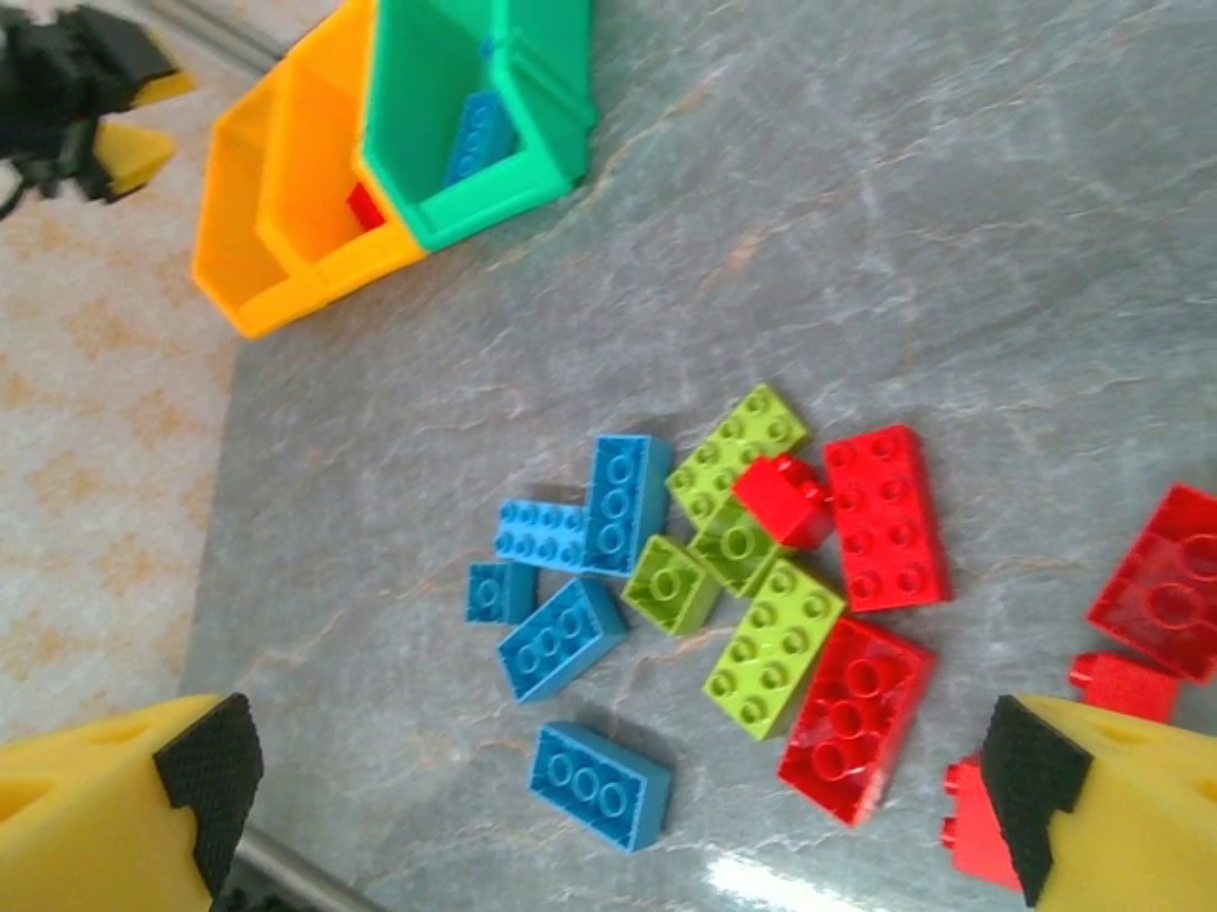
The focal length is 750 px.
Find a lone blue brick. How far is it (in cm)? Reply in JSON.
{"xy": [599, 783], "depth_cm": 32.3}
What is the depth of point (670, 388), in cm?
36.2
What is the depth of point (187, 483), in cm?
73.7
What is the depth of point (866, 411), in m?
0.297
